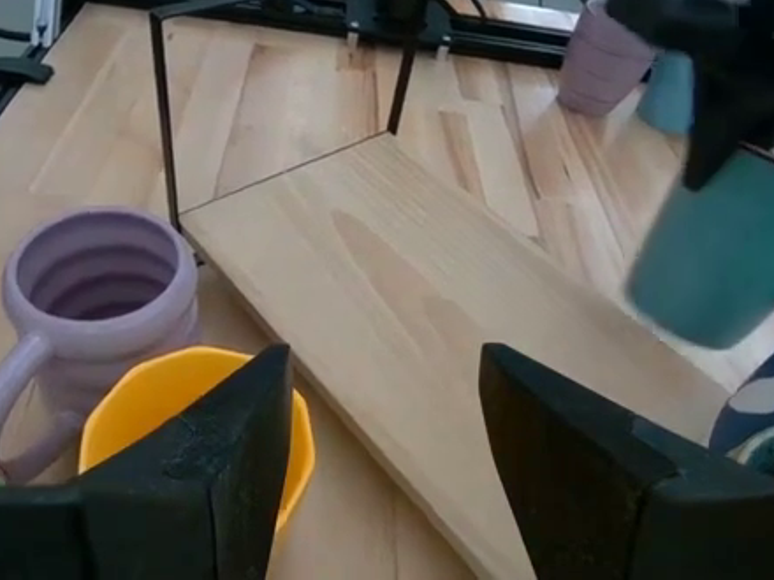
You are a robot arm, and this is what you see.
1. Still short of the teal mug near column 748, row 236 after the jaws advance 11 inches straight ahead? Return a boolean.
false
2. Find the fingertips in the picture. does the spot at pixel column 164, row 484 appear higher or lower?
The spot at pixel column 164, row 484 is lower in the picture.
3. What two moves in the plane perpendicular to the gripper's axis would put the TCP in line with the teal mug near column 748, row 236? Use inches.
It's 8.5 inches right and 1.5 inches down.
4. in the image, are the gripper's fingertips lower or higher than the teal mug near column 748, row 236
The gripper's fingertips are lower in the image.
